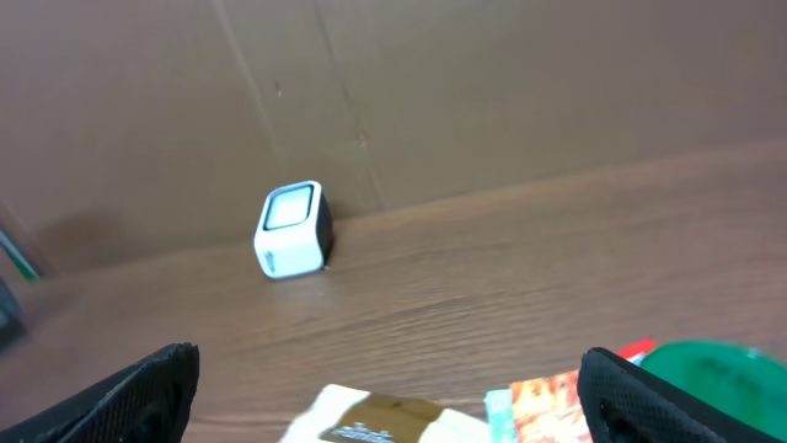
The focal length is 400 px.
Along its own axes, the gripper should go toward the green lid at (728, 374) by 14.8 cm right and 6.2 cm down.
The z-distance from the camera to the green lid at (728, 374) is 17.3 cm.
